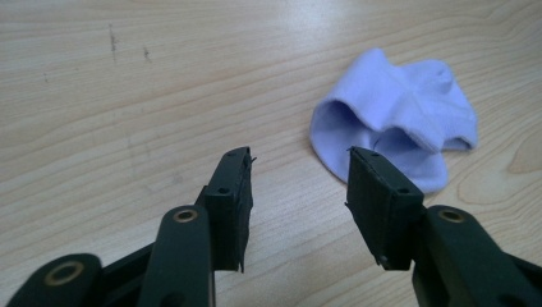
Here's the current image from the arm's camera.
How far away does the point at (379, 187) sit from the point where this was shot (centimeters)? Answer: ~7.9 centimeters
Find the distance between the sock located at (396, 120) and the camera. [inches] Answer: ~5.7 inches
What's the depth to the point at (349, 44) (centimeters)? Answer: ~21.4 centimeters
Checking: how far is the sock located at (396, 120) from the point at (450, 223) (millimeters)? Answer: ~90 millimeters
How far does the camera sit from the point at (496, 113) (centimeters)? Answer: ~19.1 centimeters
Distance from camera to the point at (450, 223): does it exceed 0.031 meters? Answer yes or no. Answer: Yes
